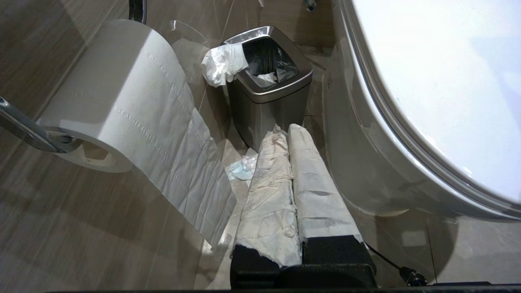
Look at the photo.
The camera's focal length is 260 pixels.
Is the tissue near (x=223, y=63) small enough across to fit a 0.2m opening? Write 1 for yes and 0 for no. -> 1
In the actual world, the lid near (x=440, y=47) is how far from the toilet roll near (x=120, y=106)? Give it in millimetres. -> About 457mm.
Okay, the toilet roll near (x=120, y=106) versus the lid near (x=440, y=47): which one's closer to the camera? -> The toilet roll, it seems.
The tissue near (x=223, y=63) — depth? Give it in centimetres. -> About 62.2cm.
